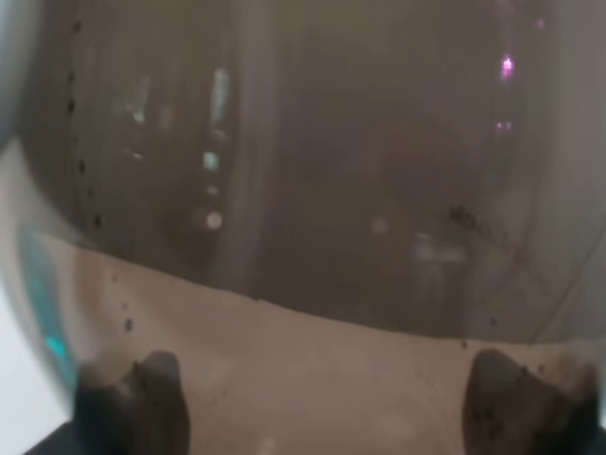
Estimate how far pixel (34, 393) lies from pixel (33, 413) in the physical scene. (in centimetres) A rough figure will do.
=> My estimate is 1 centimeter.
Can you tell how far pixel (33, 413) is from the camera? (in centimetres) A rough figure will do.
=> Pixel (33, 413) sits about 24 centimeters away.
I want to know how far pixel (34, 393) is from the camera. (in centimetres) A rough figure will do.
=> Maybe 25 centimeters.
